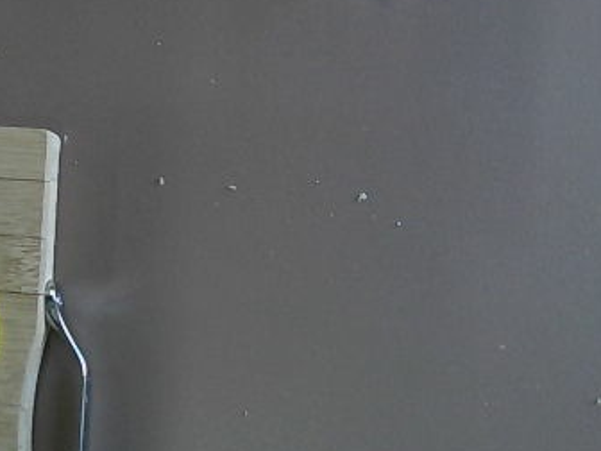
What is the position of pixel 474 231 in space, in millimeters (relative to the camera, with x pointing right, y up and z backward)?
(68, -3, -340)

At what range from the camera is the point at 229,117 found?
13.23 inches

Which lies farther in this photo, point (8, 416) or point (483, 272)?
point (483, 272)

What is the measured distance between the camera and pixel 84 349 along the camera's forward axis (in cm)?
33.1

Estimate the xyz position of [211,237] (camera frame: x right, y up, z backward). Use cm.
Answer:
(-3.6, -0.5, -33.5)

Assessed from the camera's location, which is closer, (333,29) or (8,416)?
(8,416)

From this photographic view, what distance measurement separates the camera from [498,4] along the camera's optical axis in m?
0.341

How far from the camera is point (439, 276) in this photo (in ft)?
1.111

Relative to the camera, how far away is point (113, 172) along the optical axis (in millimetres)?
333

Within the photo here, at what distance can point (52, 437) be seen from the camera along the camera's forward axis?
32.8 centimetres

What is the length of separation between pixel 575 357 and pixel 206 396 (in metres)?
0.147

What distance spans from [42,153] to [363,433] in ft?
0.560

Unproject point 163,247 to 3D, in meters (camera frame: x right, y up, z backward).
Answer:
(-0.056, -0.009, -0.334)

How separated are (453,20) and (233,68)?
0.291 ft

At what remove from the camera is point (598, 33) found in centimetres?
34.3

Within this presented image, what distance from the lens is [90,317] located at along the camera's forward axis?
33.1cm

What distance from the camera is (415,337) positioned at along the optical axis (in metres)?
0.338

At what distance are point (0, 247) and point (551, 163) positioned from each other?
21.9cm

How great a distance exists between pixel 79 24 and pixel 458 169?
0.164 m

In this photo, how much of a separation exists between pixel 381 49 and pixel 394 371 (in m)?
0.129
